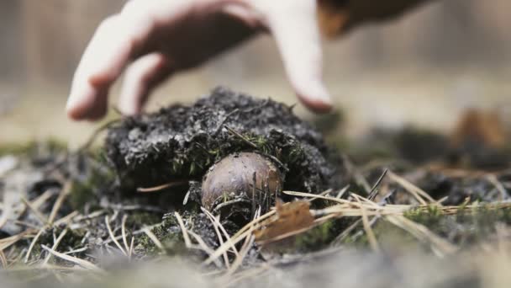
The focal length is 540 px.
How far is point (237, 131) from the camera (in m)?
0.284
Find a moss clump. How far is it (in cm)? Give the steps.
Location: (218, 139)
Opposite edges: (107, 141), (339, 159)
Size in pixels = √((339 − 107)² + (159 − 141)²) = 233 px
Real size ≈ 12.7 cm
Depth = focal length × real size / size in pixels = 540 × 12.7 / 233 = 29.4 cm
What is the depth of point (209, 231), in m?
0.252
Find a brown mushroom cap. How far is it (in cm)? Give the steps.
Location: (240, 178)
Opposite edges: (202, 187), (277, 169)
Size in pixels = √((277 − 202)² + (187 − 169)²) = 77 px
Real size ≈ 3.8 cm
Depth = focal length × real size / size in pixels = 540 × 3.8 / 77 = 26.6 cm
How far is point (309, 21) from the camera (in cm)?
38.1
